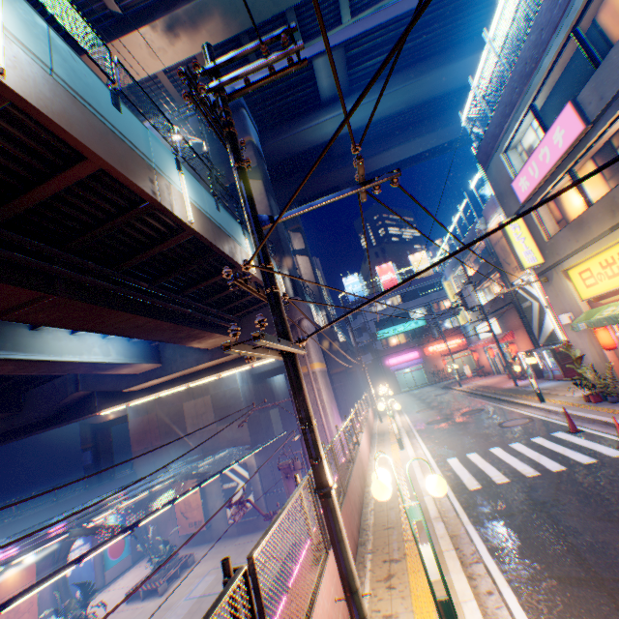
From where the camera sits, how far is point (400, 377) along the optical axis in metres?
50.5

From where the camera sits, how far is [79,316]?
32.7 feet

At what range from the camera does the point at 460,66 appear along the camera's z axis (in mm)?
24500

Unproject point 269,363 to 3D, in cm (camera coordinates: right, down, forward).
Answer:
(-425, 568, 3275)

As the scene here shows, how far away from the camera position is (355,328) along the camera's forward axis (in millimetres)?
51625

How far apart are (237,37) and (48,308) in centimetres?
1932

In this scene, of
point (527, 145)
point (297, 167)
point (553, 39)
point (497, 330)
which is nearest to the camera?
point (553, 39)

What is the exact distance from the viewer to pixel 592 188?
35.5ft

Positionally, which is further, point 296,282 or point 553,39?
point 296,282

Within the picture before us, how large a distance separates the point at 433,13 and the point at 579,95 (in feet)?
62.5

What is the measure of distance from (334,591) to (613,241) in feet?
41.5

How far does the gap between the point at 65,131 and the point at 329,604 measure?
9034mm

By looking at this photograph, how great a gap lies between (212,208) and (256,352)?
32.6ft

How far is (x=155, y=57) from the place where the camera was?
1708 cm

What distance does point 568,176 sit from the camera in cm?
1103

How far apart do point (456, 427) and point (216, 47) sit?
26.0 m

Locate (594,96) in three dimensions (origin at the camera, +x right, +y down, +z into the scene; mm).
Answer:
(8276, -6196, 8992)

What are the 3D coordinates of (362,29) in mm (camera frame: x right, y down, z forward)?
(3675, -19521, 21578)

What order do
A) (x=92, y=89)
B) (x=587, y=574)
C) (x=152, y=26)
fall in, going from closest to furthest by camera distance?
1. (x=587, y=574)
2. (x=92, y=89)
3. (x=152, y=26)

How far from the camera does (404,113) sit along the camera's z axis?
29641 millimetres

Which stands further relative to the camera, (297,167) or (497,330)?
(297,167)

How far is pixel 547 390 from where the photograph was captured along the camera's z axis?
57.0 ft

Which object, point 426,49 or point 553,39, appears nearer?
point 553,39
